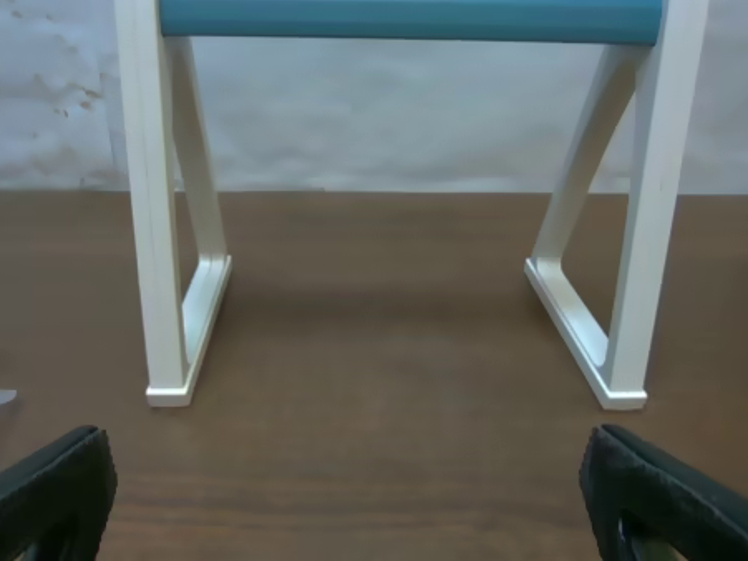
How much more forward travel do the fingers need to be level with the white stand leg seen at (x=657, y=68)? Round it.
22 centimetres
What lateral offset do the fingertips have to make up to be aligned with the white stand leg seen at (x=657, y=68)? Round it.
right 15 centimetres
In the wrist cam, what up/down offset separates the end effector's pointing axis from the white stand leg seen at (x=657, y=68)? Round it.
up 3 centimetres
